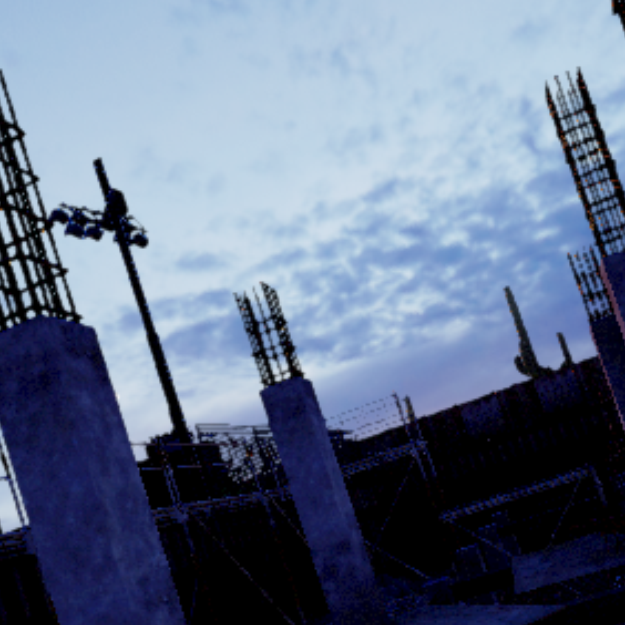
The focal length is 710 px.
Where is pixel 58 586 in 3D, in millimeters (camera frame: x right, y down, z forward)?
(-1841, 2020, 5160)

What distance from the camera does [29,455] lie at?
5415 millimetres

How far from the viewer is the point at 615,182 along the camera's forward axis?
31.1ft

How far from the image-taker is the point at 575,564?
10783 mm

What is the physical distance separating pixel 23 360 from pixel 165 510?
9.34 meters

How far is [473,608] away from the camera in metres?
10.3

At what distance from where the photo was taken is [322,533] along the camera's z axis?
31.6 feet

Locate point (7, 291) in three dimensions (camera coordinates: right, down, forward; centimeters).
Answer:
(-241, -9, 625)

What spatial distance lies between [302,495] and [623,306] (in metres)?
5.01

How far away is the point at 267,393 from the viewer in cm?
1028

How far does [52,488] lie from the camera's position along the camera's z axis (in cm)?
531

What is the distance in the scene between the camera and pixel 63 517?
5.24 metres

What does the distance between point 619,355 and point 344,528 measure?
7.04 metres

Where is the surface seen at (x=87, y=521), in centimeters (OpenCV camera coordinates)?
(-161, 154, 516)

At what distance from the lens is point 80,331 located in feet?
19.4
